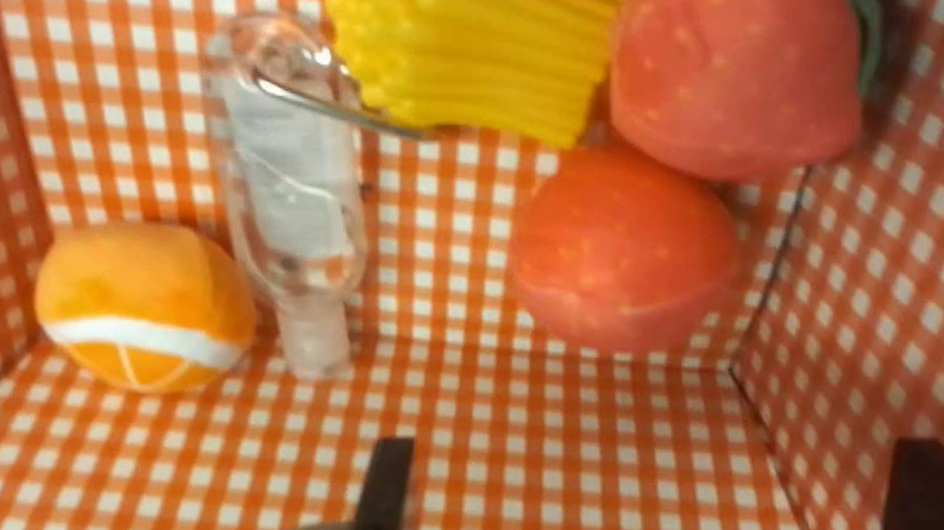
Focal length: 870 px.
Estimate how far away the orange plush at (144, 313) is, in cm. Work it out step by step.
Actual span ~ 4.5 cm
Edges: (144, 224), (144, 392)
Span in pixels = 392 - 224 = 168 px
Distance from the camera = focal length * actual span / span in pixels = 870 * 4.5 / 168 = 23.3 cm
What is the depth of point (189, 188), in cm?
24.8
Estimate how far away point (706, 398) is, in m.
0.267
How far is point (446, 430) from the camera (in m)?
0.250
